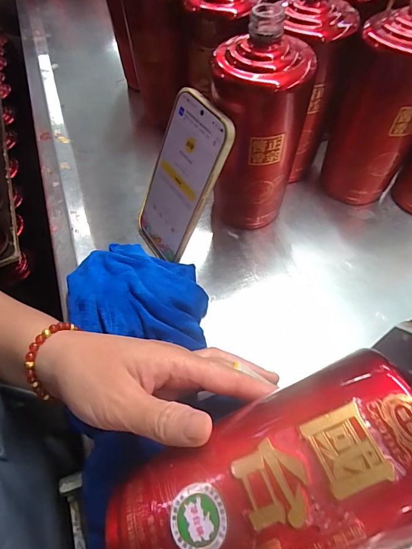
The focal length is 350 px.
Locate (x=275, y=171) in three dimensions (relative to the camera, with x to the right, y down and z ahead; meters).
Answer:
(0.063, -0.095, 0.314)

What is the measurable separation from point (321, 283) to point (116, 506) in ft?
0.847

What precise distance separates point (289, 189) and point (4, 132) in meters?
0.682

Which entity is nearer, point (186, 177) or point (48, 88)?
point (186, 177)

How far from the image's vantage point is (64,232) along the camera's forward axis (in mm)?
389

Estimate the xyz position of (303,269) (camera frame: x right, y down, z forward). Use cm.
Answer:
(10.1, -0.5, 36.1)

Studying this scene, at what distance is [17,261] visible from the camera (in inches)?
23.40

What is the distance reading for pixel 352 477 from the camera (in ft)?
0.499

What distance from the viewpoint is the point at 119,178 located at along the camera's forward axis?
1.417 ft

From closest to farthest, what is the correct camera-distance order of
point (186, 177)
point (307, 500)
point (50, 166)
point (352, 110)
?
1. point (307, 500)
2. point (186, 177)
3. point (352, 110)
4. point (50, 166)

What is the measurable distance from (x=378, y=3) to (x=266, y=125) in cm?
18.2

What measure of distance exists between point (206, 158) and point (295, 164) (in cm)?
14.8

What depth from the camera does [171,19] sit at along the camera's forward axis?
35.3 cm

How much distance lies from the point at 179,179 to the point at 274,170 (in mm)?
88

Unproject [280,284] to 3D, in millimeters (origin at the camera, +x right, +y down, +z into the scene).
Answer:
(75, 10, 355)

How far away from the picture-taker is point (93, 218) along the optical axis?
0.400 m

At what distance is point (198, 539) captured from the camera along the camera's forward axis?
0.527ft

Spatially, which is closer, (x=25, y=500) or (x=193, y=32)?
(x=25, y=500)

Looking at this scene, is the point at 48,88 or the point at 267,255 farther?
the point at 48,88

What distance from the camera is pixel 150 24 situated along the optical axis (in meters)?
0.380

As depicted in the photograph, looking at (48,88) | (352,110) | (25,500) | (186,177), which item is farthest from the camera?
(48,88)

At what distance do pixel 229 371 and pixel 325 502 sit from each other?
0.090m

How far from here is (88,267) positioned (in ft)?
1.104
